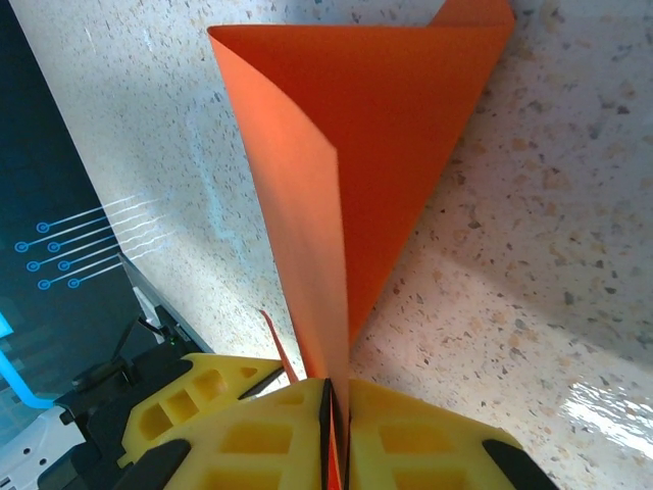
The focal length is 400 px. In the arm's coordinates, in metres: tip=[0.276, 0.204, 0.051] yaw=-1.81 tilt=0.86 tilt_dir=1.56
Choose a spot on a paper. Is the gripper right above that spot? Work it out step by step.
Paper: at (408, 123)
Spot straight below the gripper: (450, 305)
Gap right in the image: about -0.005 m
Gap up in the image: about 0.058 m
Image right, in the arm's axes = (cos(yaw), sin(yaw)) = (cos(-1.81), sin(-1.81)) = (-0.237, -0.972)
Image up, in the arm's axes = (-sin(yaw), cos(yaw)) = (0.972, -0.237)
Move = gap right * image right + gap up * image up = -0.005 * (-0.237, -0.972) + 0.058 * (0.972, -0.237) = (0.058, -0.009) m
Goal = tip + move = (0.276, 0.204) + (0.058, -0.009) = (0.334, 0.195) m
Length of the move = sqrt(0.058^2 + (-0.009)^2) = 0.059 m
Lined up (within 0.02 m)? 0.059 >= 0.02, so no
